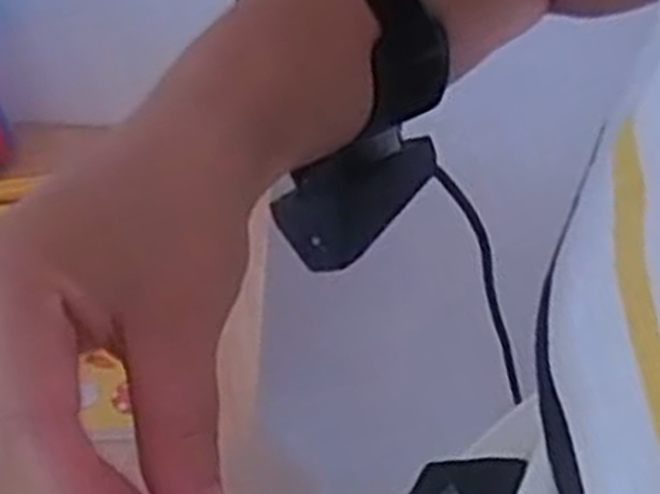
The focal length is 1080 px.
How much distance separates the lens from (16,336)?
0.23 metres

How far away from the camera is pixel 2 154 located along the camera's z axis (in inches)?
30.58

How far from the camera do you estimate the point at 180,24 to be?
34.28 inches

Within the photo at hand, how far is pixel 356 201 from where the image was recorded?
0.39 m

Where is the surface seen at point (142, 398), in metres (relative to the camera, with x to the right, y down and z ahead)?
(-0.045, 0.036, 0.253)

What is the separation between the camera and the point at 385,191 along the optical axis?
404 millimetres

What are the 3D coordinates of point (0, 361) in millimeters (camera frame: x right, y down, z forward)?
(-72, 25, 231)

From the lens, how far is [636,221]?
25.6 cm

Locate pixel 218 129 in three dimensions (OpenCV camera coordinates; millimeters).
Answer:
(-30, -31, 292)

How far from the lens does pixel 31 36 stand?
2.740 ft

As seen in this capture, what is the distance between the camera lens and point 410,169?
417 mm

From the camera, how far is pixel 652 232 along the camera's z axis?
0.813 feet
